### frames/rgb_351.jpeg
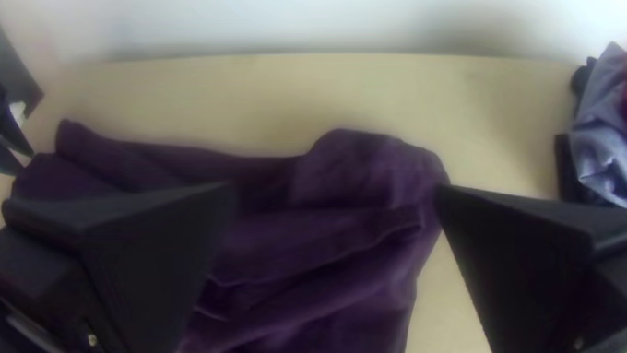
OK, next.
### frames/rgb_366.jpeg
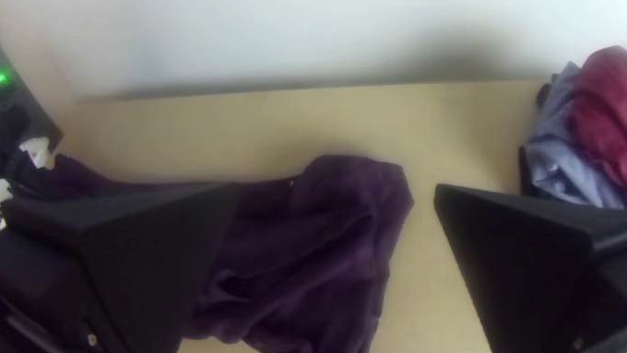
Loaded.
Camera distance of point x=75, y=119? Roughly 0.690 m
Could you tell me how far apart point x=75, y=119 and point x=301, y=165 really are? Roughly 0.717 m
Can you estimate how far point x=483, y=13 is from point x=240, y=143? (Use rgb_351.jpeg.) Roughly 0.403 m
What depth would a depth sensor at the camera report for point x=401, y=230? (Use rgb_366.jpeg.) Roughly 0.319 m
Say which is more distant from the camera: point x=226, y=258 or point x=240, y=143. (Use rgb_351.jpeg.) Point x=240, y=143
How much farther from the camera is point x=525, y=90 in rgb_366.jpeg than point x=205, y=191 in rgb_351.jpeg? 0.275 m
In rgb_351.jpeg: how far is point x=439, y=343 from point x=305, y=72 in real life Roughly 0.329 m
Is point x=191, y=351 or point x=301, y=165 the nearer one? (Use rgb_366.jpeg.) Point x=191, y=351
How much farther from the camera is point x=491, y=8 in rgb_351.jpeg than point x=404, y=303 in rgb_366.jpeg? 0.100 m
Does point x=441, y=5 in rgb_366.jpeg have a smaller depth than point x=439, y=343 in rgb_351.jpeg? Nope
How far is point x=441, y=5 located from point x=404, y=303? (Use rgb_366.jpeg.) Roughly 0.445 m
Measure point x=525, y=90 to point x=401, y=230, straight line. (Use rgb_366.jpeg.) Roughly 0.273 m
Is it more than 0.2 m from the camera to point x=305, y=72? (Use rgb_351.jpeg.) Yep
